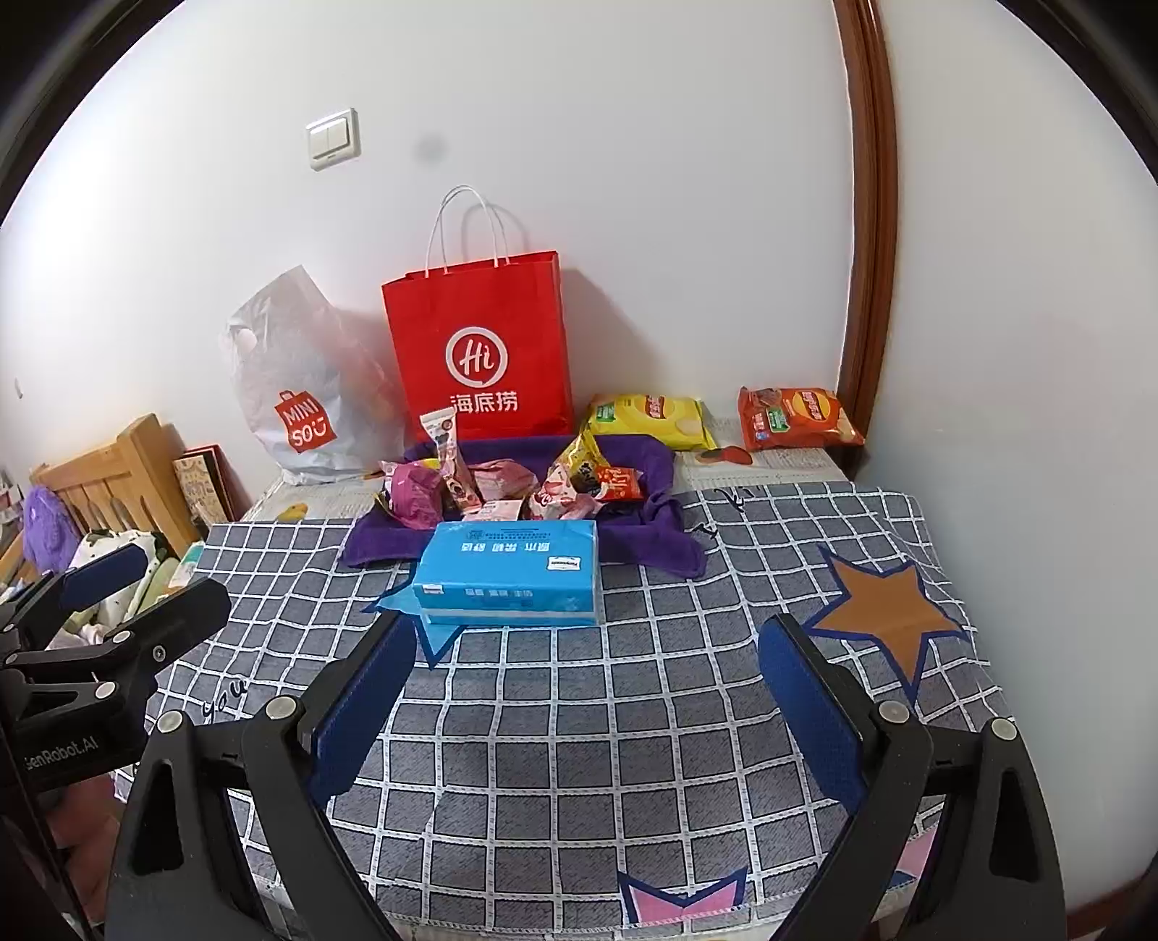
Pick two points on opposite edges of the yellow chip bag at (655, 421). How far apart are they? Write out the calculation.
Real span ≈ 16.4 cm
Edges: (589, 417), (704, 425)
Span in the image = √((704 - 589)² + (425 - 417)²) = 115 px
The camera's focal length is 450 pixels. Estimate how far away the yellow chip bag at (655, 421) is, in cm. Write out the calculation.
Depth = focal length × real span / span in the image = 450 × 16.4 / 115 = 64.2 cm
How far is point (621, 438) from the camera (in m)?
0.586
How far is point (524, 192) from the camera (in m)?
0.505
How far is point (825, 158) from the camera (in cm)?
44.8
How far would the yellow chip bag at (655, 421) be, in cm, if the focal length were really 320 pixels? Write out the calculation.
Depth = focal length × real span / span in the image = 320 × 16.4 / 115 = 45.6 cm
